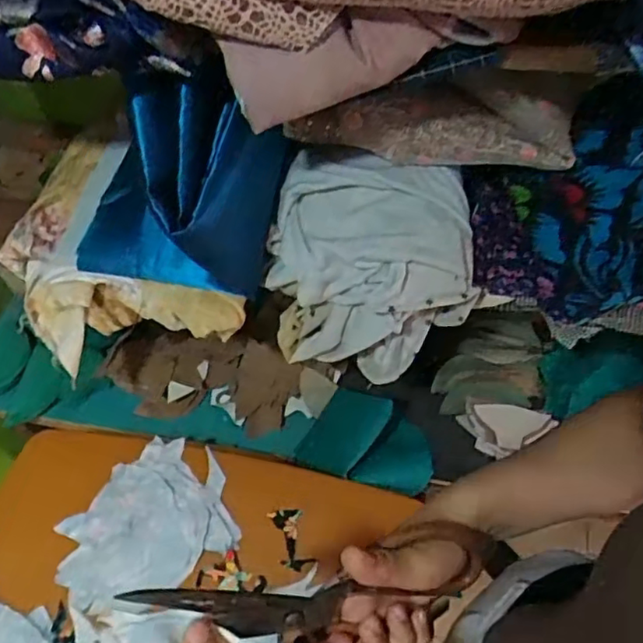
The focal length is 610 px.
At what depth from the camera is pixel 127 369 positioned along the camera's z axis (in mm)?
825

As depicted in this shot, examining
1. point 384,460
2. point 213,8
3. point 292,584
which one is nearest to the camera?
point 213,8

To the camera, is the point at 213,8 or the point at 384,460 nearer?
the point at 213,8

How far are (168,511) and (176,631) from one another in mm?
345

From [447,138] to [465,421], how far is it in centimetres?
37.6

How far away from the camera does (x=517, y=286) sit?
54.7 cm

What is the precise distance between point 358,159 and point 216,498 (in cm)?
37.1

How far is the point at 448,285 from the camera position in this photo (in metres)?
0.53

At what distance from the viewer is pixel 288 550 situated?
60.4 centimetres

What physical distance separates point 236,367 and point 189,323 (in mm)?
248

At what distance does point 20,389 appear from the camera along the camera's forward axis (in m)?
0.85

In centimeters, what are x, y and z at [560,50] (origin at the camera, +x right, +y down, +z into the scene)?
(16.1, -18.3, 41.2)

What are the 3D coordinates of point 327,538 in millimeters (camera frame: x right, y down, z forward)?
(6, 215, 605)

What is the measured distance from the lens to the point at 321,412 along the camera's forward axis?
78.3 centimetres

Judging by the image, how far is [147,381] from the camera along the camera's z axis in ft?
2.66

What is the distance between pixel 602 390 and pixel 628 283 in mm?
294

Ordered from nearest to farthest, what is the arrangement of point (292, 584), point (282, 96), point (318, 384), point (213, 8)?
point (213, 8)
point (282, 96)
point (292, 584)
point (318, 384)

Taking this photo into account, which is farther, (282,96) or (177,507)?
(177,507)

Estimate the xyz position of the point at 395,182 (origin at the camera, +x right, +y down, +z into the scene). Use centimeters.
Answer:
(6.6, -12.3, 54.1)

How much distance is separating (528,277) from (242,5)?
32.2cm

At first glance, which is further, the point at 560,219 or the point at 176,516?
the point at 176,516

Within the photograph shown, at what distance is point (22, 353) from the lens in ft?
2.85

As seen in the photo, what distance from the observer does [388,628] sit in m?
0.35
